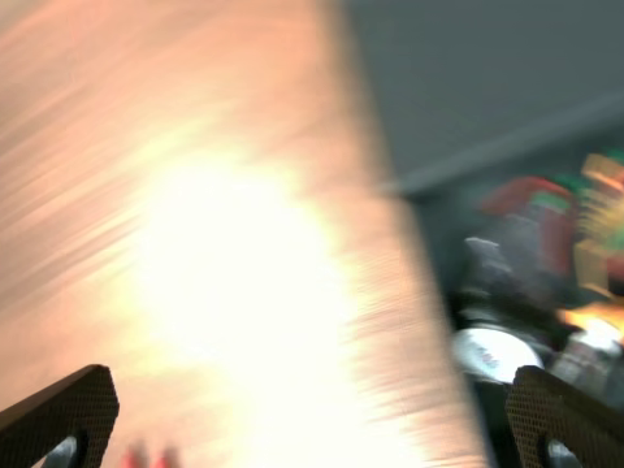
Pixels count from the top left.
Q1. What's the camera's distance to point (307, 94)?
A) 19 centimeters
B) 7 centimeters
C) 11 centimeters
D) 33 centimeters
A1. D)

Q2. Point (121, 421) or point (454, 29): which one is nearer the camera?
A) point (454, 29)
B) point (121, 421)
A2. A)

Q3. What depth would a depth sensor at the camera report for point (273, 112)?
A) 34 centimeters
B) 17 centimeters
C) 69 centimeters
A3. A)

